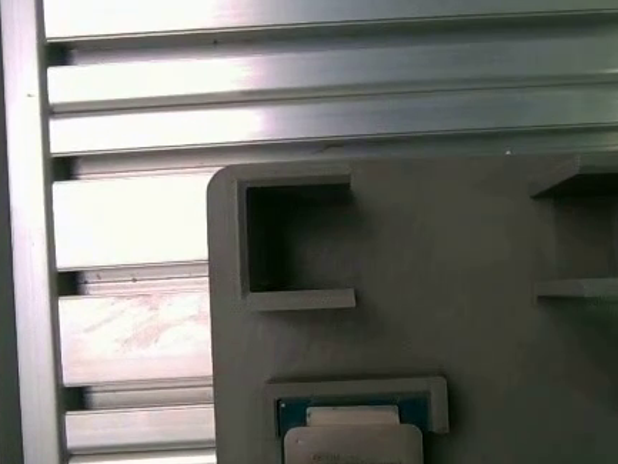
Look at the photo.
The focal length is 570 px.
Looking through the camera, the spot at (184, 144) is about 0.201 m away.
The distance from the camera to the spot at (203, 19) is 0.204 m.
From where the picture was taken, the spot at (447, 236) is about 0.187 m away.
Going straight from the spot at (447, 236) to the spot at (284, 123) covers 0.068 m.
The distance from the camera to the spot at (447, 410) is 0.182 m.
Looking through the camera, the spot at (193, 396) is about 0.194 m away.
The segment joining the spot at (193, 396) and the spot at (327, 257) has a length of 0.067 m.
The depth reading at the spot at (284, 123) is 0.200 m.
